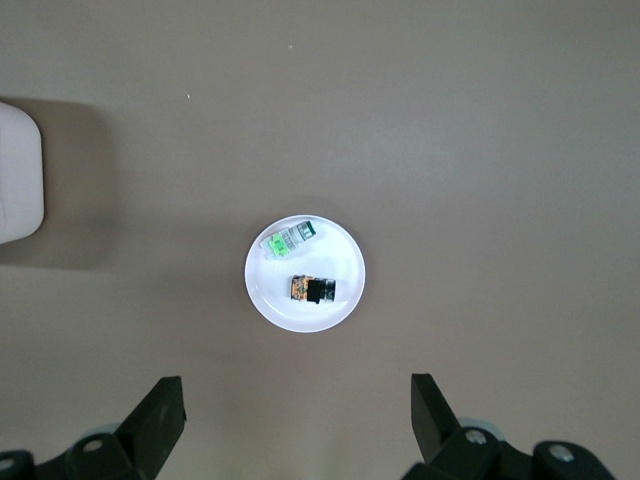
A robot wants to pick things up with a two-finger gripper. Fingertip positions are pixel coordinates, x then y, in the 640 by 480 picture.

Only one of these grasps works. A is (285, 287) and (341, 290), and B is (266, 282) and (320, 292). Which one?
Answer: A

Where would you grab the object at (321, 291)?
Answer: [[289, 299], [337, 273]]

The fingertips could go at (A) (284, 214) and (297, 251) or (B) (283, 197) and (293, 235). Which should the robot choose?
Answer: A

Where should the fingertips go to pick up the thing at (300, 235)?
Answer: [[279, 211], [294, 258]]

